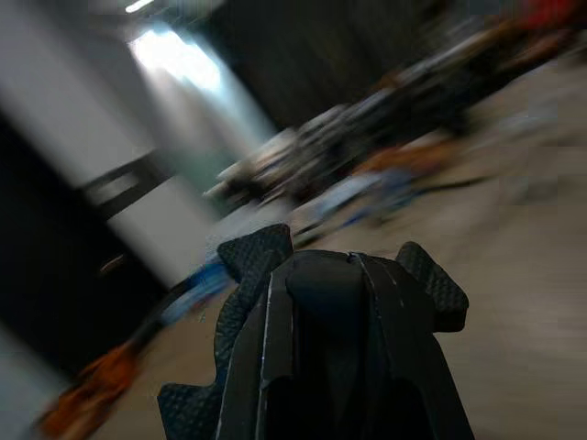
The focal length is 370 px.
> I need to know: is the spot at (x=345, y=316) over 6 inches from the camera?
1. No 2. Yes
1.
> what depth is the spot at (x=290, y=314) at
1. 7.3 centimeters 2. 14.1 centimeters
1.
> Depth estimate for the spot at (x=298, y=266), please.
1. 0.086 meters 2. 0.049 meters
1.
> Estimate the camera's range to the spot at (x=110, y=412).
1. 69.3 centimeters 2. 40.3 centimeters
1.
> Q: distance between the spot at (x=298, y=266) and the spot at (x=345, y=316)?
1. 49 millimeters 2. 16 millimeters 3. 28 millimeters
2.
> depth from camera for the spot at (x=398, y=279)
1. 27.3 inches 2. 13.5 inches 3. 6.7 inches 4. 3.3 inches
4.
